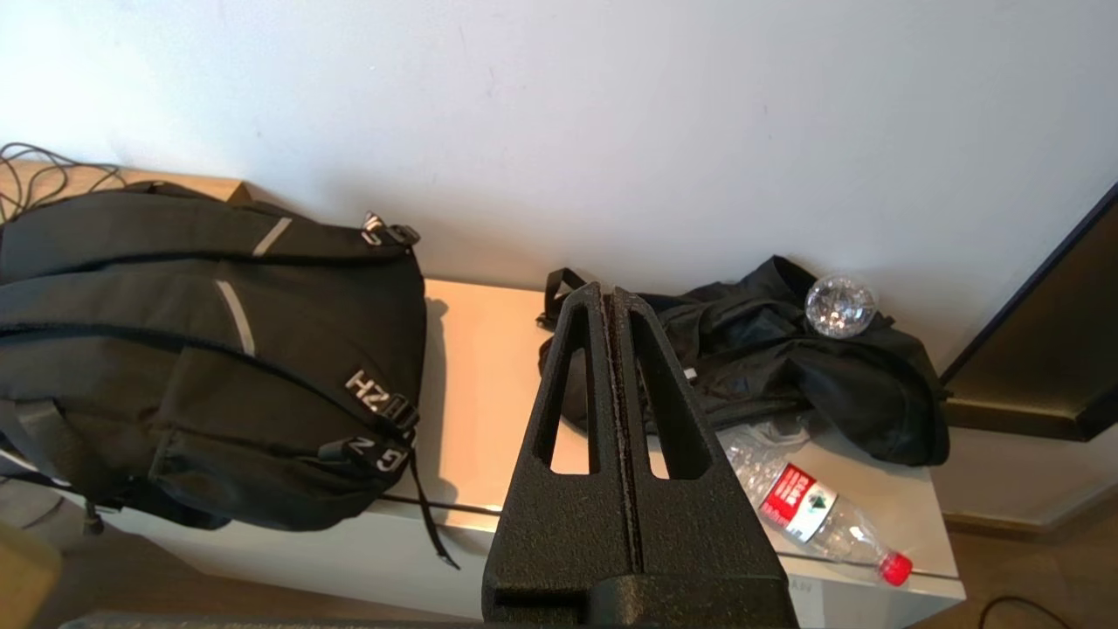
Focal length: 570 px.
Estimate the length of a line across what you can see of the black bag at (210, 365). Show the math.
Physical size ~ 34.0 cm
Opposite edges: (207, 528), (214, 200)
Size in the image = sqrt((214 - 207)**2 + (528 - 200)**2) = 328 px
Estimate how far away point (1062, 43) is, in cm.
49.7
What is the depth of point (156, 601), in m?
1.06
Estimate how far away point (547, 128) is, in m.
0.64
